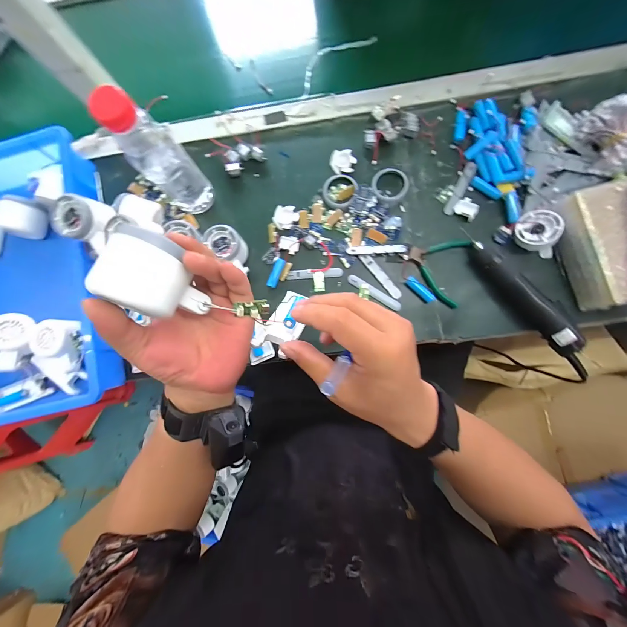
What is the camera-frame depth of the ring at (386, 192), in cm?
44.3
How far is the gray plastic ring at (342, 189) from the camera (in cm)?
44.7
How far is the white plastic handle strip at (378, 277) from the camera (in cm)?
42.9
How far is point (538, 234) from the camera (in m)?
0.38
